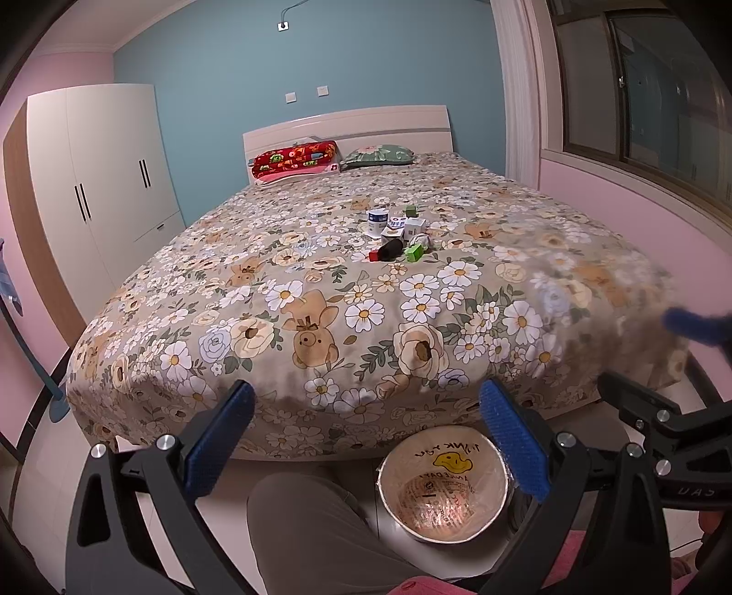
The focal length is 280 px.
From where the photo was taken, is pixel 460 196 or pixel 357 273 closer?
pixel 357 273

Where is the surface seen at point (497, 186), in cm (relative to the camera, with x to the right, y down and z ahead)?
(58.8, -54.6, 111.5)

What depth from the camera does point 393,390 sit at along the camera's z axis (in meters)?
0.41

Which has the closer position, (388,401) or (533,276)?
(388,401)

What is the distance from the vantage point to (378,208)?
941 mm

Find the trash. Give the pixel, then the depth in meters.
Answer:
(395, 233), 0.649 meters

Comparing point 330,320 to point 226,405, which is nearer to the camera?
point 226,405

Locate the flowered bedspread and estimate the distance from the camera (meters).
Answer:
(320,293), 0.505 meters

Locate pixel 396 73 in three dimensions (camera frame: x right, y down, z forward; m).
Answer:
(0.226, -1.931, 1.747)

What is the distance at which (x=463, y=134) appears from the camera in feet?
6.69

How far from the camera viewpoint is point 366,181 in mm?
1436

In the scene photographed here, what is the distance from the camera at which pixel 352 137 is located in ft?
6.66

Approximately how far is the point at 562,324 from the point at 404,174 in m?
1.35

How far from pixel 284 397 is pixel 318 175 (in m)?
1.76

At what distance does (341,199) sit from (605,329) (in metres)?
1.07

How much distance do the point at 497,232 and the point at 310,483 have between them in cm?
68.4

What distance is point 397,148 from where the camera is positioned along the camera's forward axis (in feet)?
6.11

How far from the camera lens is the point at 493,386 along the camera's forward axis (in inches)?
4.01

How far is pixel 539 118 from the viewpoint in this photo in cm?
150.9
